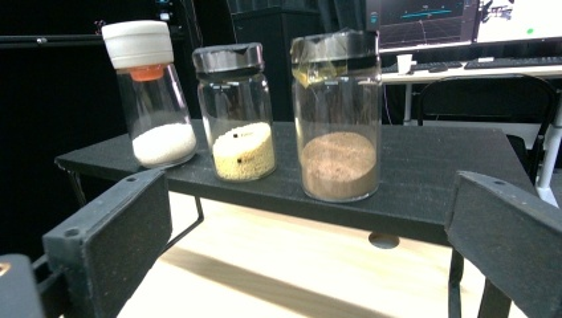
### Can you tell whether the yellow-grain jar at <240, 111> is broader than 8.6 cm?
No

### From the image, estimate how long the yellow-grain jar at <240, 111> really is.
10.5 cm

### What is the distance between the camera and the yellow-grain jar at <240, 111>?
21.9 cm

